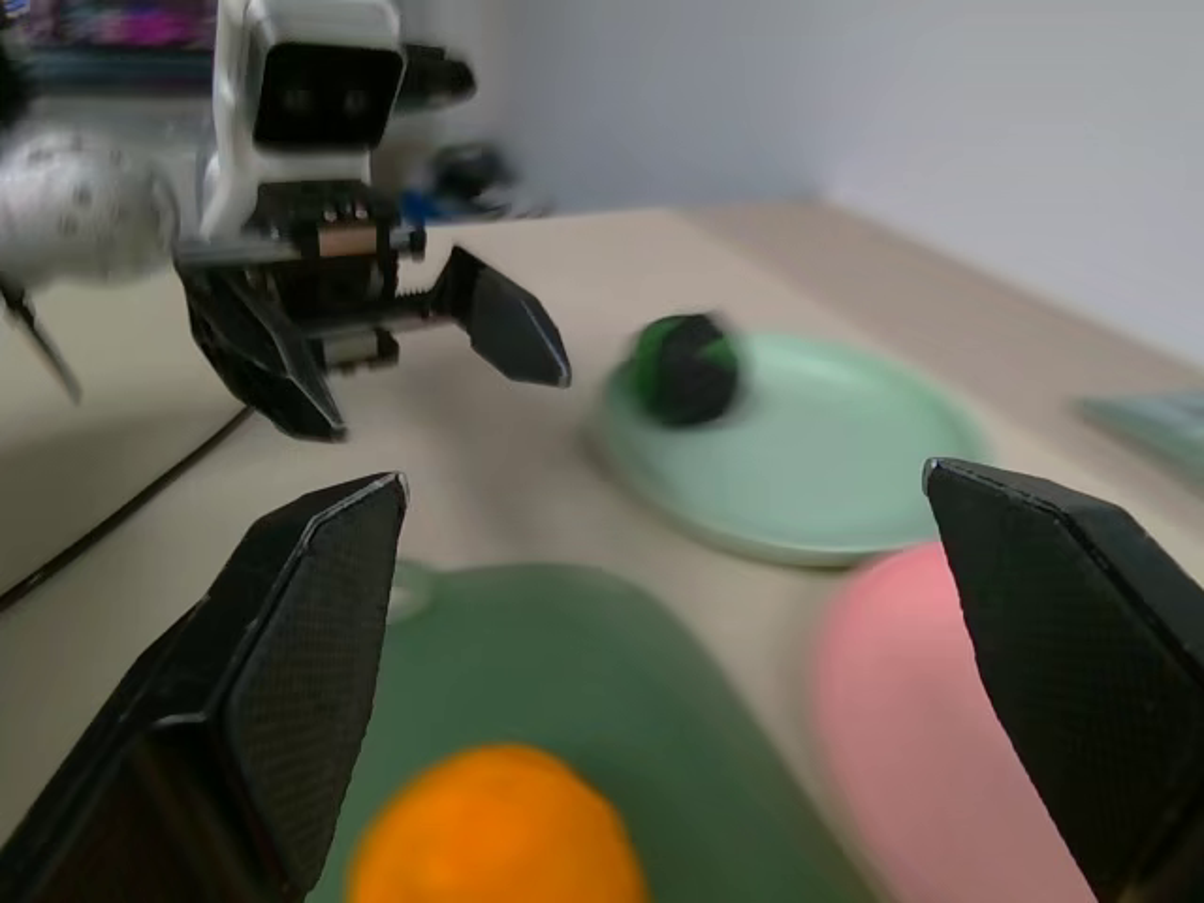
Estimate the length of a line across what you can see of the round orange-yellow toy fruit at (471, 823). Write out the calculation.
Physical span ≈ 5.9 cm
Edges: (373, 823), (621, 823)
Span in pixels = 621 - 373 = 248 px
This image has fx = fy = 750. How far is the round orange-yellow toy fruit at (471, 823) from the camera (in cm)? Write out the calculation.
Distance = focal length * physical span / span in pixels = 750 * 5.9 / 248 = 17.8 cm
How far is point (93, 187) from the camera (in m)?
0.268
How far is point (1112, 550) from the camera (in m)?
0.069
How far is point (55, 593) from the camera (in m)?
0.292
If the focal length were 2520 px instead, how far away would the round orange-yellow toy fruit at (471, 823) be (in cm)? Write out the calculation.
Distance = focal length * physical span / span in pixels = 2520 * 5.9 / 248 = 60.0 cm
